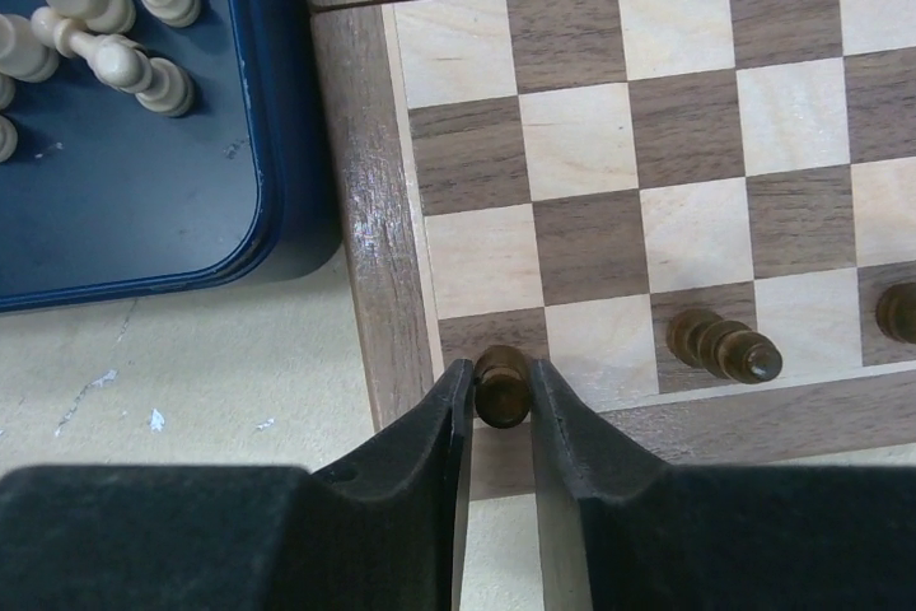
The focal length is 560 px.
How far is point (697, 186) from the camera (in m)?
0.156
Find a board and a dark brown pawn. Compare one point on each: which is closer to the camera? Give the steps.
Board: pixel (746, 158), depth ≈ 15.5 cm
Dark brown pawn: pixel (713, 343), depth ≈ 13.5 cm
Comparison: 13.5 < 15.5
Answer: dark brown pawn
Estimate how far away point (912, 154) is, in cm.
15.6
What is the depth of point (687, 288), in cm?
15.9
